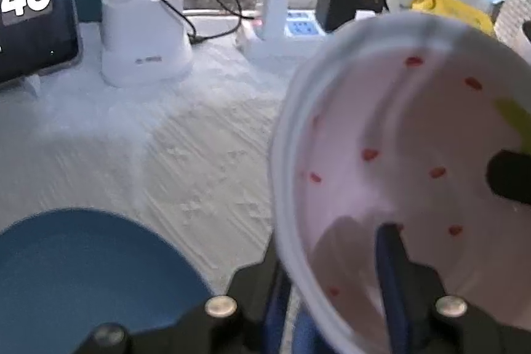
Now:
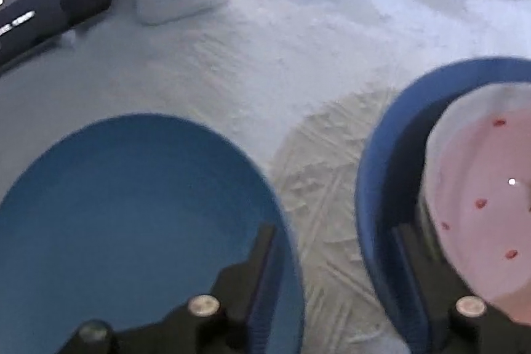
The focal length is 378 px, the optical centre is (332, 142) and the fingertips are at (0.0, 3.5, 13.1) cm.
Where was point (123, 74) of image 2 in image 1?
[82, 139]
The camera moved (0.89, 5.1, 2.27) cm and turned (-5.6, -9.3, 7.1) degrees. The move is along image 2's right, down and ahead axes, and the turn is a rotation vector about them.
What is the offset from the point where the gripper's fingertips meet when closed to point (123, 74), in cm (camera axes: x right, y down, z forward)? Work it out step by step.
Match in image 1: (82, 139)
Lens distortion: too large to triangulate
Depth ≈ 28.8 cm
Right of the camera ≈ -18.1 cm
Down from the camera ≈ -5.8 cm
From the fingertips = (right, down, depth) - fingertips = (-18.1, -5.8, 28.8) - (0.0, 3.5, 13.1) = (-18.1, -9.3, 15.7) cm
Between the fingers? no
